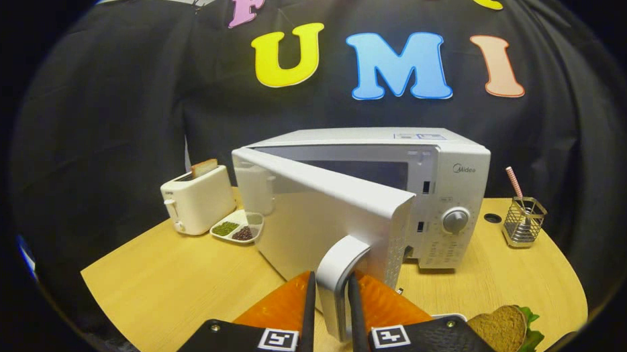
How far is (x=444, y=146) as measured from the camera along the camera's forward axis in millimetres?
251

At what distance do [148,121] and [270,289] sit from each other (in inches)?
38.82

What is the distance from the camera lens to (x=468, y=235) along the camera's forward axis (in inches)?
10.42

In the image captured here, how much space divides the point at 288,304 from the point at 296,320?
15mm

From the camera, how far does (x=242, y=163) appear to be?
0.328 metres

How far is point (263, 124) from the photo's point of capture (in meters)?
0.847

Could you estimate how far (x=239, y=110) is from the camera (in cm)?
86.4

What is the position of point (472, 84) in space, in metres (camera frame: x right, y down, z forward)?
(0.511, -0.356, 0.520)

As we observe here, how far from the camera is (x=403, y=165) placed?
29.4cm

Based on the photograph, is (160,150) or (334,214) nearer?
(334,214)

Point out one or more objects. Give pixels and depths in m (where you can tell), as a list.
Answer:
- white toaster (198, 197): 0.544 m
- white microwave (445, 157): 0.244 m
- wooden table (176, 277): 0.366 m
- wire cup (522, 220)

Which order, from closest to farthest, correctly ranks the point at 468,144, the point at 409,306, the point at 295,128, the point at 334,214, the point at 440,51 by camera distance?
the point at 409,306 < the point at 334,214 < the point at 468,144 < the point at 440,51 < the point at 295,128

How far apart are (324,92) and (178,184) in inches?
22.80

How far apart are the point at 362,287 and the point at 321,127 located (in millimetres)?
713

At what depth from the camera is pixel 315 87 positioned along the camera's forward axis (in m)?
0.732

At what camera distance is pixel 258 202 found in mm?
303

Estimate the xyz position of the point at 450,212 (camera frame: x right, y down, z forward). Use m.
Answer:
(0.191, 0.058, 0.261)

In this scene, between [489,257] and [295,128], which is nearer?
[489,257]
